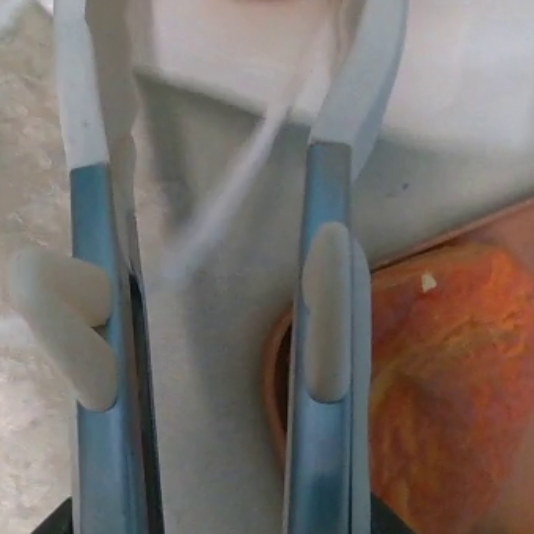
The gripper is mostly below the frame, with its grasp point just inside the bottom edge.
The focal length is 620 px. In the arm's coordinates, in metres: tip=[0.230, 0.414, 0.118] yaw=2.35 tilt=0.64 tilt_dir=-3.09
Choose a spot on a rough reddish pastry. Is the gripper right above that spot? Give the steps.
Rough reddish pastry: pixel (456, 354)
Where the gripper would land: (220, 525)
Offset right in the picture ~ 0.122 m
Offset up in the picture ~ 0.017 m
Picture right, in the arm's axes = (cos(yaw), sin(yaw)) = (cos(2.35), sin(2.35)) = (-0.703, 0.711)
Picture up, in the arm's axes = (-sin(yaw), cos(yaw)) = (-0.711, -0.703)
Move = offset right * picture right + offset up * picture up = 0.122 * (-0.703, 0.711) + 0.017 * (-0.711, -0.703) = (-0.098, 0.075) m
Goal = tip + move = (0.230, 0.414) + (-0.098, 0.075) = (0.132, 0.489) m
Distance to move = sqrt((-0.098)**2 + 0.075**2) = 0.123 m
Lined up (within 0.02 m)? 0.123 >= 0.02, so no
